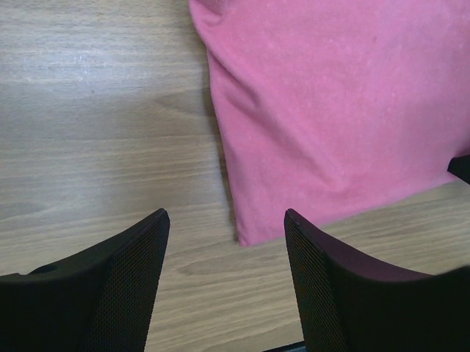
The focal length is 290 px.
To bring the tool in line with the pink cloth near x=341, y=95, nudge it right.
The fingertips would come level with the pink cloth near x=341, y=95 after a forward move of 11 centimetres.
